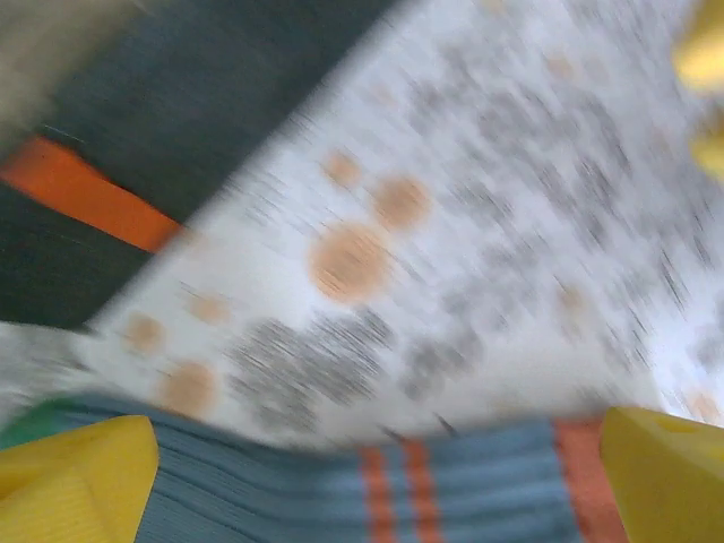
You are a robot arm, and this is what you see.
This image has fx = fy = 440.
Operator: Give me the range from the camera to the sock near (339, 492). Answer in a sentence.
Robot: I'd say 19.7 cm.
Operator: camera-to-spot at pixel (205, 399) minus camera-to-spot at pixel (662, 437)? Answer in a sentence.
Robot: The gap is 15.0 cm.
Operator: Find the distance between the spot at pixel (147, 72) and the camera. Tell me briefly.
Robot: Close to 15.6 cm.
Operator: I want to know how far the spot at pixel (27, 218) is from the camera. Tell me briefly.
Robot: Somewhere near 15.5 cm.
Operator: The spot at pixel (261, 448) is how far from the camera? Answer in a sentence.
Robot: The camera is 21.2 cm from the spot at pixel (261, 448).
